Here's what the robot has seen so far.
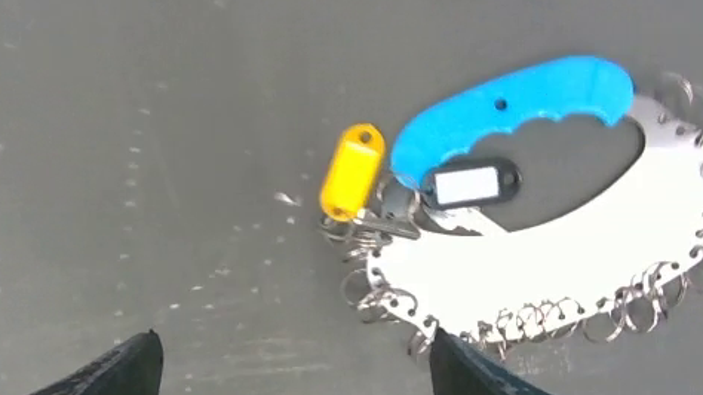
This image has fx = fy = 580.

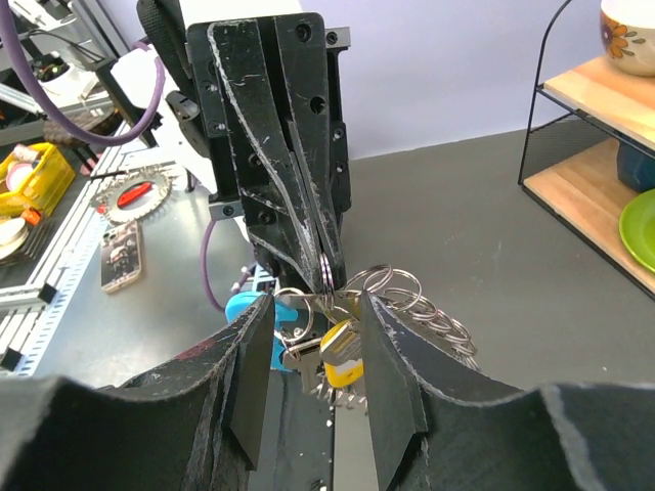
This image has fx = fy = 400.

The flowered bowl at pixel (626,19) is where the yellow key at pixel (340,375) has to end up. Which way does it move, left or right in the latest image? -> right
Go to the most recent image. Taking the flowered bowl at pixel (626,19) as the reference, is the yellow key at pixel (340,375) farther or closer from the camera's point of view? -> closer
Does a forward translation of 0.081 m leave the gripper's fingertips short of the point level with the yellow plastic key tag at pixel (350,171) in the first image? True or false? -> true
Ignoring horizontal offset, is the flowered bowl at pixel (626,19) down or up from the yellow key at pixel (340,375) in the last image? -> up
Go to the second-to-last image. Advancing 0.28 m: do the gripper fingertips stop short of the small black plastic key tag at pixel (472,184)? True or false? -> false
